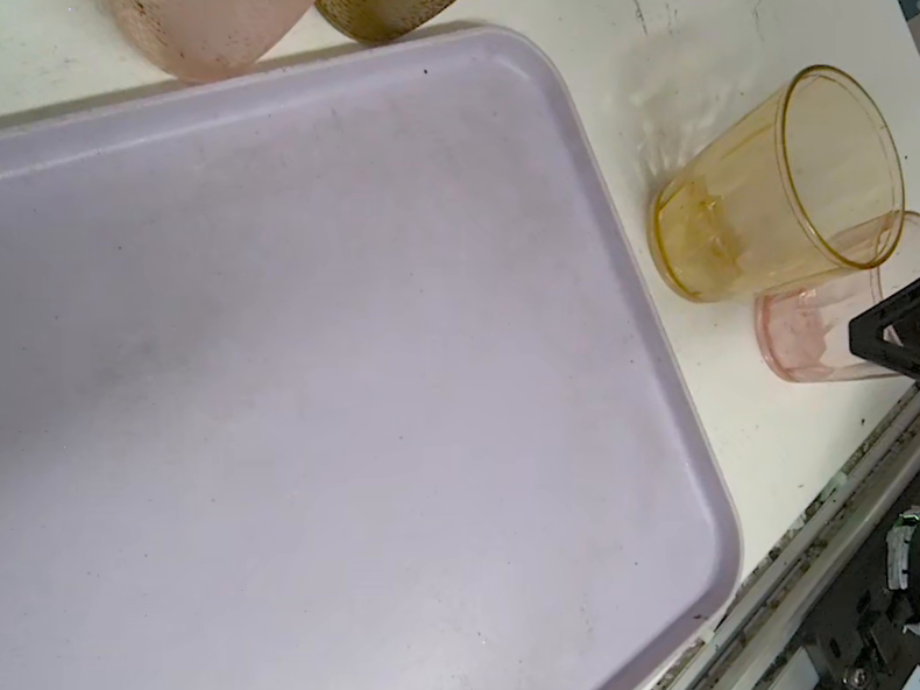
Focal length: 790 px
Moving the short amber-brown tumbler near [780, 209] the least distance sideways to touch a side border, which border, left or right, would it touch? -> right
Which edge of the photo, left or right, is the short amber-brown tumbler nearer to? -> right
